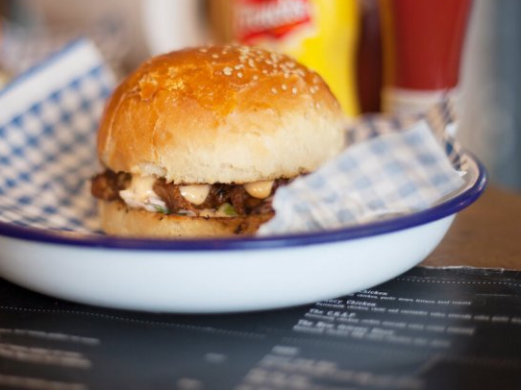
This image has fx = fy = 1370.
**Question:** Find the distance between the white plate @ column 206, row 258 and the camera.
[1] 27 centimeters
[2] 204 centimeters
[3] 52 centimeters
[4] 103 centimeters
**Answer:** 3

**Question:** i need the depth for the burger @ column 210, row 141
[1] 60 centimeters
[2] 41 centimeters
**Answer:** 1

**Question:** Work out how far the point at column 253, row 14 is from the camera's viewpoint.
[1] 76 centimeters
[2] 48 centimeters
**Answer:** 1

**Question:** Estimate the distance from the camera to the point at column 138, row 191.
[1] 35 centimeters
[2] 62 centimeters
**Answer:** 2

